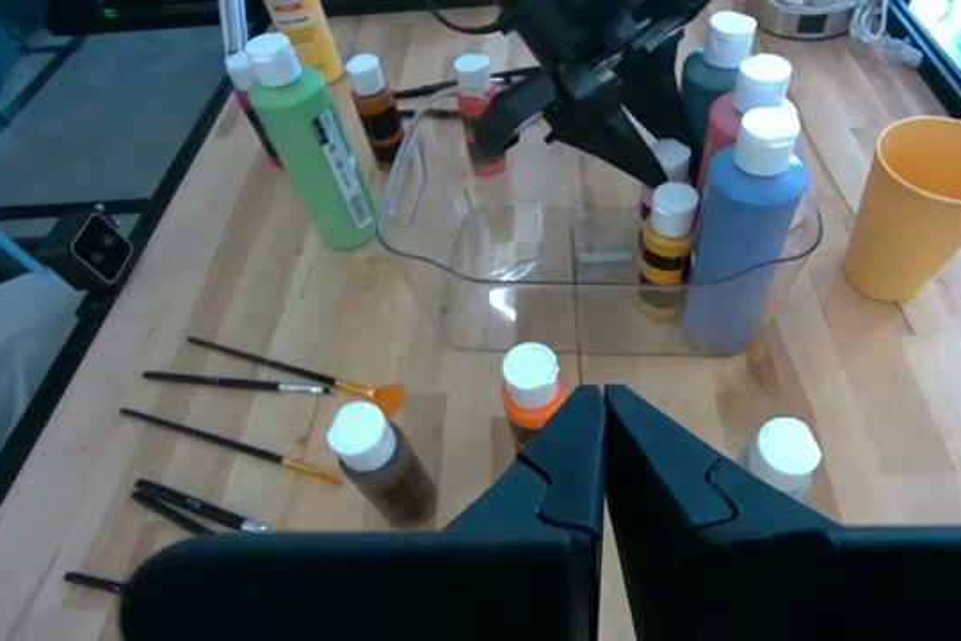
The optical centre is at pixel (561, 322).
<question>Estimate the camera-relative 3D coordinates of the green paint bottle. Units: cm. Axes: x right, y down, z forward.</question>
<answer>[-17.3, -14.0, 36.7]</answer>
